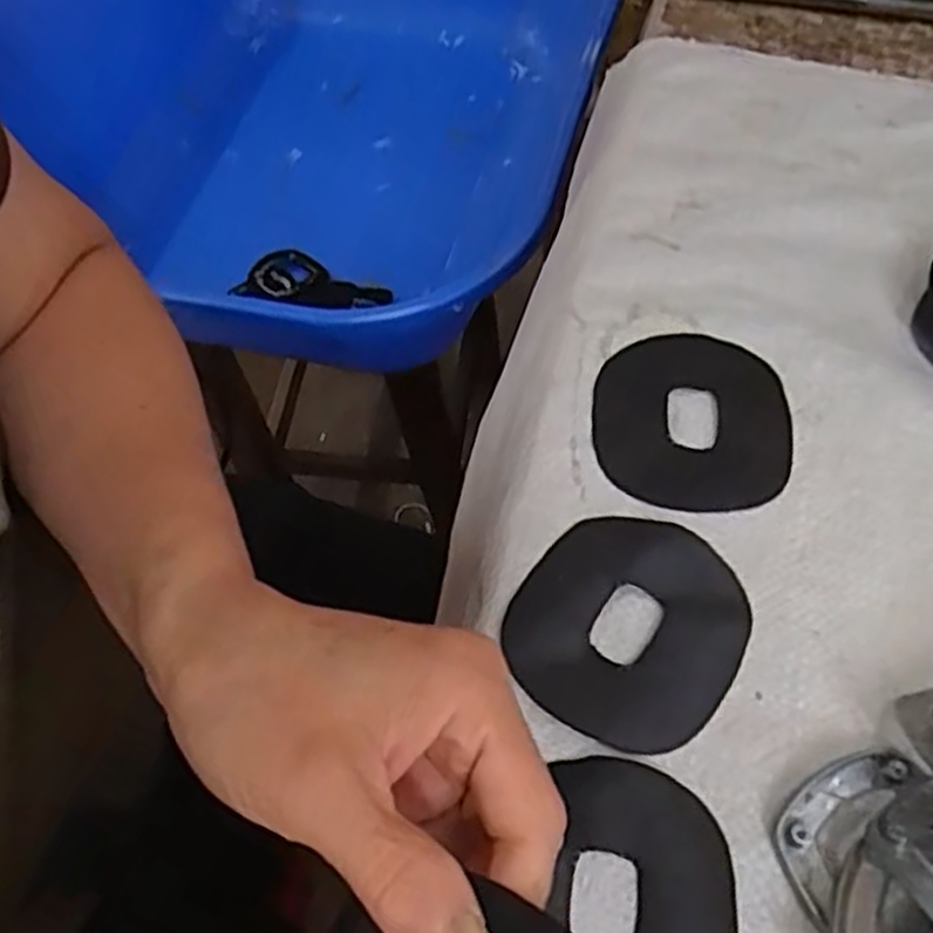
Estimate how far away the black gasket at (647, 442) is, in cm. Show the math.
Edges: (591, 424), (792, 424)
True size ≈ 8.0 cm
Size in pixels = 792 − 591 = 201 px
Focal length ≈ 870 px
Depth = focal length × true size / size in pixels = 870 × 8.0 / 201 = 34.6 cm
